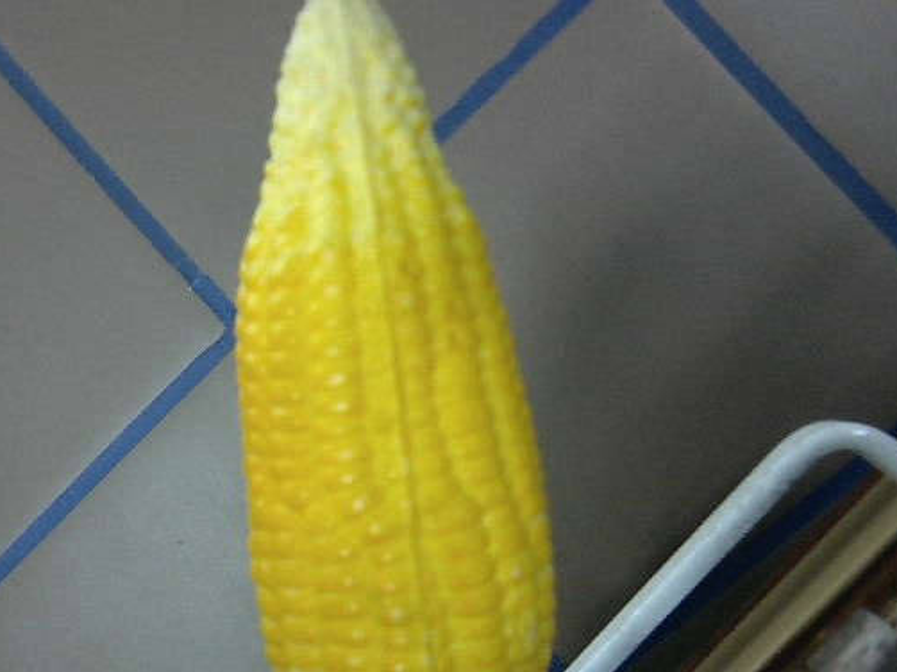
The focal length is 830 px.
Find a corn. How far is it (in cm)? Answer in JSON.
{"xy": [402, 544], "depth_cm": 11.1}
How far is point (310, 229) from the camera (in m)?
0.11
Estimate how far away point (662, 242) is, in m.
0.37
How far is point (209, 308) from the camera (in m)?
0.41
